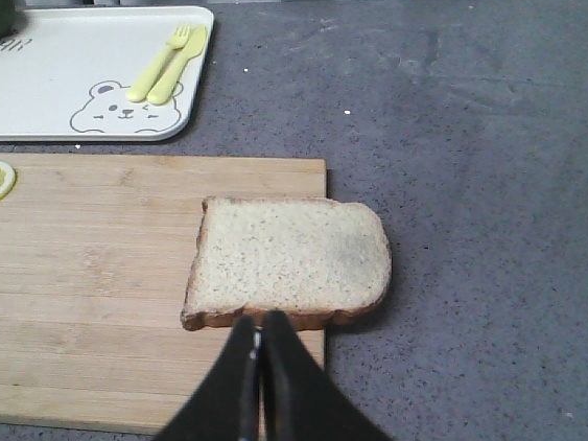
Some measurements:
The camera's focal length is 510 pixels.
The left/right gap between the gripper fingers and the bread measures 0.03 m to the right.
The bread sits 0.36 m from the camera.
